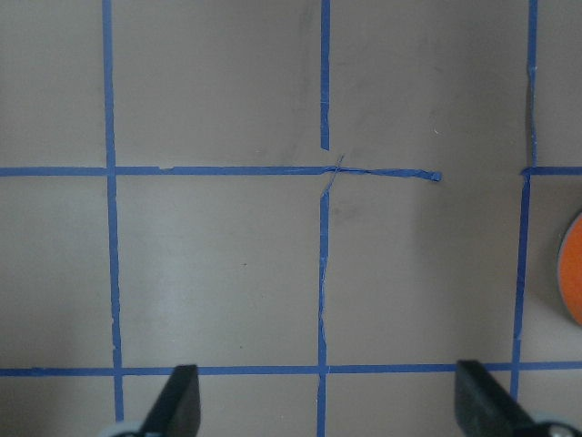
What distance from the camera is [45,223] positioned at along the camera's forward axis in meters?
0.48

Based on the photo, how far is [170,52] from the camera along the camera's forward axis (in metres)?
0.47

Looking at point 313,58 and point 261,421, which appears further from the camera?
point 261,421

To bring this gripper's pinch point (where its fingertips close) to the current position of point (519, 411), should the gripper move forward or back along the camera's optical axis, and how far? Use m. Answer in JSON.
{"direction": "back", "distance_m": 0.048}

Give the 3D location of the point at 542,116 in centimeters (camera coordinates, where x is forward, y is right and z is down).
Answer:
(48.6, 28.9, -11.9)

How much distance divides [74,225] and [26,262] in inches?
2.80

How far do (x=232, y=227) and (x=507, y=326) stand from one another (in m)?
0.35

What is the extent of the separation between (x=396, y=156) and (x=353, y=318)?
197 millimetres

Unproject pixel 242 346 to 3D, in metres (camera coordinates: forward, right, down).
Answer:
(0.501, -0.059, 0.150)

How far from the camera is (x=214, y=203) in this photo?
19.10 inches

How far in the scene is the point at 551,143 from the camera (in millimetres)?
489

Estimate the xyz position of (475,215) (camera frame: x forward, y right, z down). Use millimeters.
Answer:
(495, 214, -6)

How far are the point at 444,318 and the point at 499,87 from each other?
275 millimetres

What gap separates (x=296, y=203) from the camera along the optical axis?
1.599 feet

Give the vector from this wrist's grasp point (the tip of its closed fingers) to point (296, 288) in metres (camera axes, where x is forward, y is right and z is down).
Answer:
(0.336, -0.008, 0.022)

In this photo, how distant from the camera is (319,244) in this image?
49.3 centimetres

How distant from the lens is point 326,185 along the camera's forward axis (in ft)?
1.60

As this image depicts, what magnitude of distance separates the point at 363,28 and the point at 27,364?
0.55 metres

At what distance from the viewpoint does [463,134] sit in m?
0.48

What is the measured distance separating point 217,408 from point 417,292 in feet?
0.91

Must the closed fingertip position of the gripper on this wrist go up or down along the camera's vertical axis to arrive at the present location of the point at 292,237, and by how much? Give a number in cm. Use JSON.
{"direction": "up", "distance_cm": 3.8}

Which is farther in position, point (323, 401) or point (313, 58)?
point (323, 401)

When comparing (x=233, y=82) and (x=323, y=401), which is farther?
(x=323, y=401)

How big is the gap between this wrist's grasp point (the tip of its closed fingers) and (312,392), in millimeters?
379

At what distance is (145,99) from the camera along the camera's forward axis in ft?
1.55
